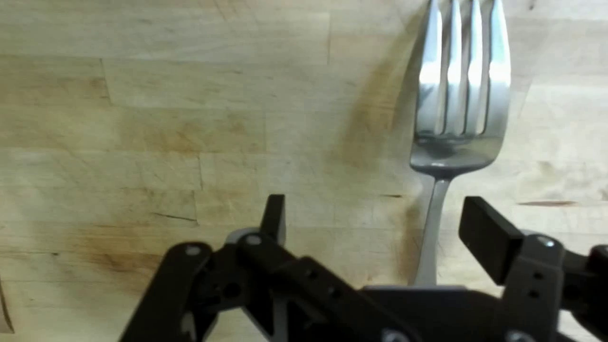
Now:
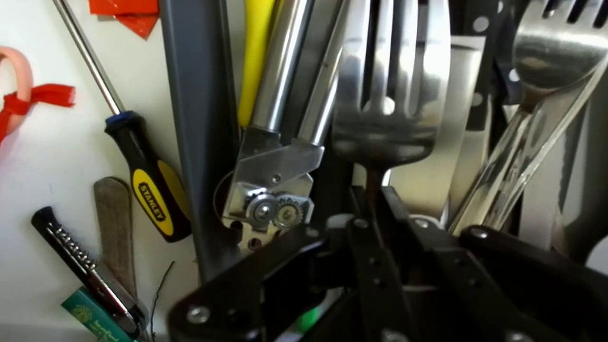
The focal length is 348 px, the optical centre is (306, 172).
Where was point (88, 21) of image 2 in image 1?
out of view
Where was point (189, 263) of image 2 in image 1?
out of view
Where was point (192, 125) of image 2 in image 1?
out of view
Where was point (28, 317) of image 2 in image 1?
out of view
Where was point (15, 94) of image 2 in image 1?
out of view
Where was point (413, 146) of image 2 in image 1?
moved
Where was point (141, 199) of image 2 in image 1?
out of view
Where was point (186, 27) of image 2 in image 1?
out of view
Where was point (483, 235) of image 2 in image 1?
on the gripper
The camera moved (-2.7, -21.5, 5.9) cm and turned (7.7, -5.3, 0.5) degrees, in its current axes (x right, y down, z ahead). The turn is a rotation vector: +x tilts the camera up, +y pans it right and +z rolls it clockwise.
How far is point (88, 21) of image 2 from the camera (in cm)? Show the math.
Match in image 1: out of view, so can't triangulate
Depth by eye ≈ 22.8 cm
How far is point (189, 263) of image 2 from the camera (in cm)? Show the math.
Match in image 1: out of view, so can't triangulate
Depth by eye ≈ 28.7 cm
